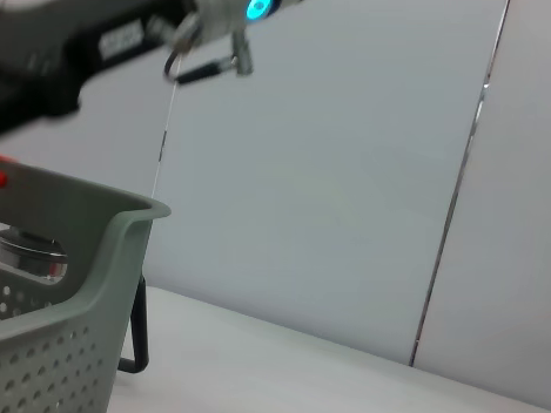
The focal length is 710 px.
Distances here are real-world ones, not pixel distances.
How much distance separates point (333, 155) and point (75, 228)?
502 mm

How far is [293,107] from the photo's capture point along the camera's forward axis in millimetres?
870

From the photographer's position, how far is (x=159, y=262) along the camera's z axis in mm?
928

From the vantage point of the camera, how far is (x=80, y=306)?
0.944ft

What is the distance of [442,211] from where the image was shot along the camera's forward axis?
827 mm

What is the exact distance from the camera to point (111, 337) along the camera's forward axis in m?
0.34

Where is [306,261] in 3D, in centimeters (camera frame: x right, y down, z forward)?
(3.7, 6.7, 87.1)

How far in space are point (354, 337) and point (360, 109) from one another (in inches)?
10.67

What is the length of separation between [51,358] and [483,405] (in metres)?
0.58

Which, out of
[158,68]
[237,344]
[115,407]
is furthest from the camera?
[158,68]

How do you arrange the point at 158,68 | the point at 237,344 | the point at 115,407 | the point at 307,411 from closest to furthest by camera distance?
the point at 115,407
the point at 307,411
the point at 237,344
the point at 158,68

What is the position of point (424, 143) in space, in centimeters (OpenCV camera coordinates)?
(17.1, -7.2, 83.1)

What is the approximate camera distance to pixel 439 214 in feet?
2.72

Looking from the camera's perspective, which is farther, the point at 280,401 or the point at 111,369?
the point at 280,401

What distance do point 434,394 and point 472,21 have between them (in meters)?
0.41

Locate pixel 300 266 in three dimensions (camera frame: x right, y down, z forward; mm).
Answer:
(30, 74, 873)

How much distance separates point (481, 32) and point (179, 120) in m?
0.37

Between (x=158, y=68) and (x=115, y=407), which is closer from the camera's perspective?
(x=115, y=407)

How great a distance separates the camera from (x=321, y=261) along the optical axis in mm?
866

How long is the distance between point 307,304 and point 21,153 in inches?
17.30

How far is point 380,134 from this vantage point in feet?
2.77

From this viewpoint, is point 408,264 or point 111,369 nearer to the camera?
point 111,369

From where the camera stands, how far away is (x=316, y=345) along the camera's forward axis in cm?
83.2
